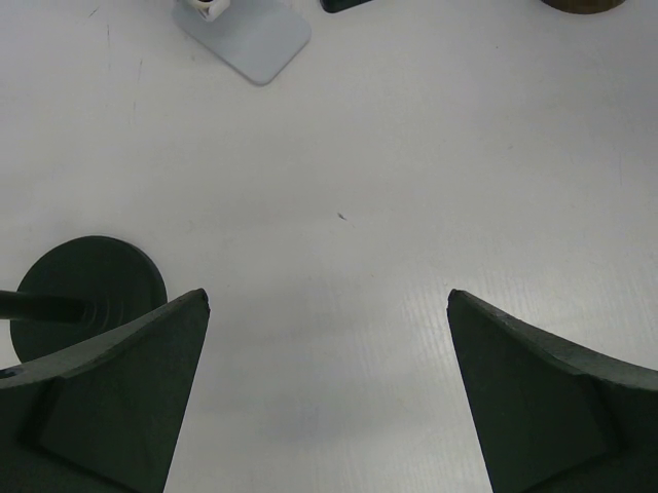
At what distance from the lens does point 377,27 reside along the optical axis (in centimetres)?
32.2

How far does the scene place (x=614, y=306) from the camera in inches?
10.53

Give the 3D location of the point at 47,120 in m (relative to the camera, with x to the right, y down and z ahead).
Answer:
(-0.237, -0.110, 0.332)

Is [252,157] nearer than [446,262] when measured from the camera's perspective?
No

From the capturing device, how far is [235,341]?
0.933ft

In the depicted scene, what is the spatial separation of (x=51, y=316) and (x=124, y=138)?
0.151 meters

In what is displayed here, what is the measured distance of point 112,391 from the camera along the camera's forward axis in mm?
86

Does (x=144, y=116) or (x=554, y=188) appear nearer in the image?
(x=554, y=188)

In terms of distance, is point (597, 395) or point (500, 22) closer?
point (597, 395)

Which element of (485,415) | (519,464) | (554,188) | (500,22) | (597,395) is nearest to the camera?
(597,395)

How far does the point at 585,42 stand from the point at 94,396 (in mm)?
381

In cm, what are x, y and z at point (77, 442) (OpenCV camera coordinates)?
(-4.7, 3.5, 7.4)

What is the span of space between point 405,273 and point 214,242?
0.465 ft

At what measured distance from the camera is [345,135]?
0.307 metres

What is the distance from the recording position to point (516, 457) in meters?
0.095

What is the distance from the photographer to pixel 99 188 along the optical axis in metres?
0.316

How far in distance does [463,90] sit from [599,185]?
0.120 m

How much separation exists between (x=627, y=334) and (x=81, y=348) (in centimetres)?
30.7

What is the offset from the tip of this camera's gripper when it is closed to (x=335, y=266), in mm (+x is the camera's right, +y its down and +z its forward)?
(4, -7, 139)

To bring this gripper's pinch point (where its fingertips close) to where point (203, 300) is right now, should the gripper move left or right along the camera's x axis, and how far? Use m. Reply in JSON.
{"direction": "left", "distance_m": 0.045}

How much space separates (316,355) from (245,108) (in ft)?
0.651

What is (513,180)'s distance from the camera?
290 mm

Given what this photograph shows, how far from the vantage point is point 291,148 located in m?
0.309

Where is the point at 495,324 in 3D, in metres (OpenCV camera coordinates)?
(0.044, 0.019, 0.108)

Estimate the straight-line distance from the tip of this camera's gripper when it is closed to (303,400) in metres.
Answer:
0.150

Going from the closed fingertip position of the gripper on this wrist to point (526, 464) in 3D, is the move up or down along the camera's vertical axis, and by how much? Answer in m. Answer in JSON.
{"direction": "down", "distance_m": 0.031}

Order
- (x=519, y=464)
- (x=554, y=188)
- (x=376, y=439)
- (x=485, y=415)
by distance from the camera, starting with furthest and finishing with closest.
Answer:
(x=554, y=188)
(x=376, y=439)
(x=485, y=415)
(x=519, y=464)
